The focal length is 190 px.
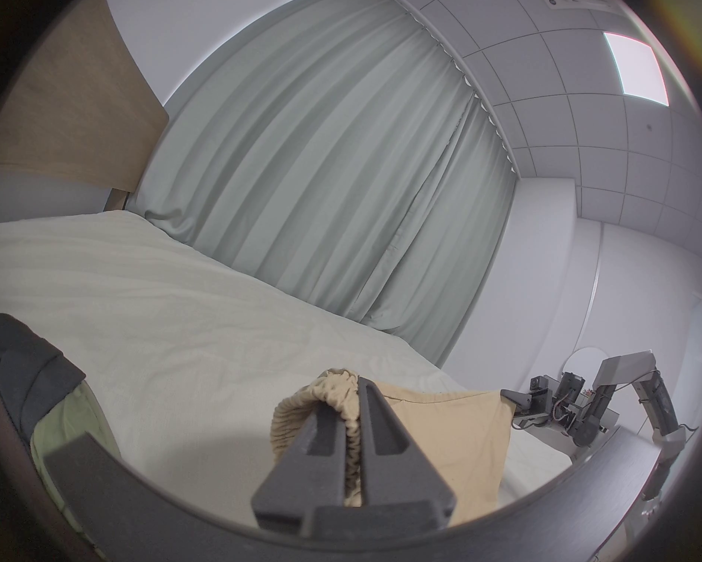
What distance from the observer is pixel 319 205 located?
0.976 m

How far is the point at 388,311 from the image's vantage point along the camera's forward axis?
1.391 m

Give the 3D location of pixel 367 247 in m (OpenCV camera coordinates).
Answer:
(0.103, -0.211, 1.201)

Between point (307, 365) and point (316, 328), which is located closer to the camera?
point (307, 365)

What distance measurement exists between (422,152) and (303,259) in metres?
1.105

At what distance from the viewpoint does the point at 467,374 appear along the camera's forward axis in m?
1.684

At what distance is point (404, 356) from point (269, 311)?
30.79 inches

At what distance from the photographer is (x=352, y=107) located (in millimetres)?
873

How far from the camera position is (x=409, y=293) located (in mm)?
1431

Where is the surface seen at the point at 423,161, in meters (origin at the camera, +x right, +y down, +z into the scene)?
(0.521, -0.858, 1.204)

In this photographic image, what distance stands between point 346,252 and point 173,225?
3.061ft

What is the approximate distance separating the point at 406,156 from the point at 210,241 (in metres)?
1.275

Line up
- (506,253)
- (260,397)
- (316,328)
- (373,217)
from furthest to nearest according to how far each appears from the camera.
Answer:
(506,253)
(373,217)
(316,328)
(260,397)

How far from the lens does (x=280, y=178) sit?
83.9cm

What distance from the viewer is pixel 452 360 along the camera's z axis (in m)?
1.846

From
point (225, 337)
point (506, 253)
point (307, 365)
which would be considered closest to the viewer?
point (225, 337)

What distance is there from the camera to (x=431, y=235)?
137.3cm

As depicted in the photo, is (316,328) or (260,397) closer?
(260,397)

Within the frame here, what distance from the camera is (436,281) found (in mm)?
1564

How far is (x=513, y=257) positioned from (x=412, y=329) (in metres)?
1.454

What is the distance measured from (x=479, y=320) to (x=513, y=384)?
0.739m

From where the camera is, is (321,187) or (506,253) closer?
(321,187)

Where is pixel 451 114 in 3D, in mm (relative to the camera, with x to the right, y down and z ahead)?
(839, -1381, 1180)
